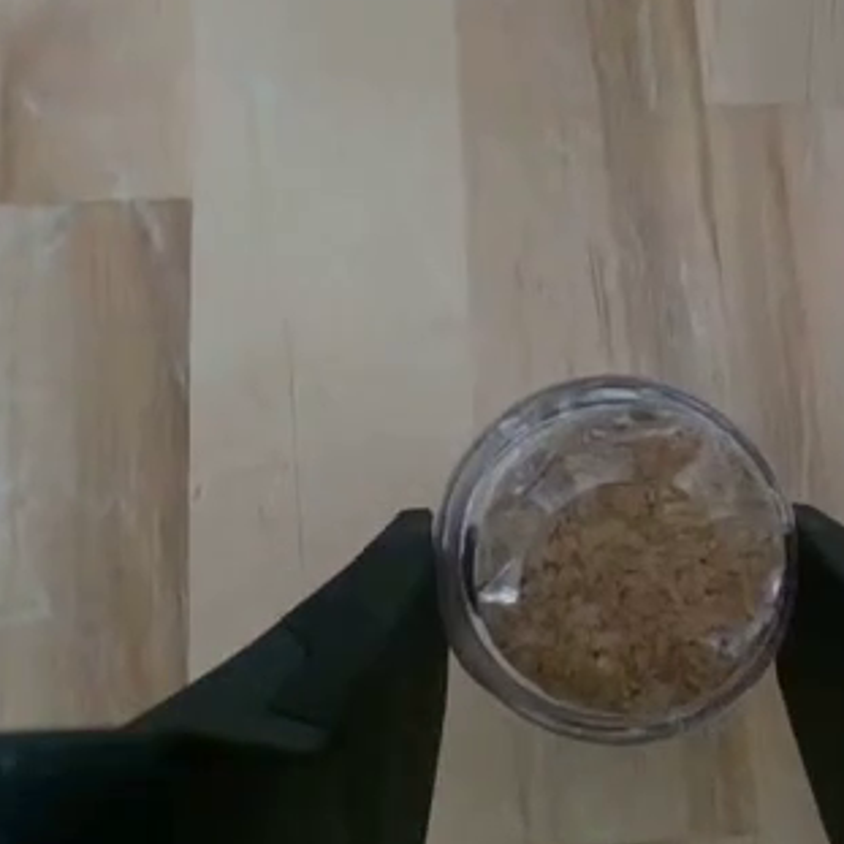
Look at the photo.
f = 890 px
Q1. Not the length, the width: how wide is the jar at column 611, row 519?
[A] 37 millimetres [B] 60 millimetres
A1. A

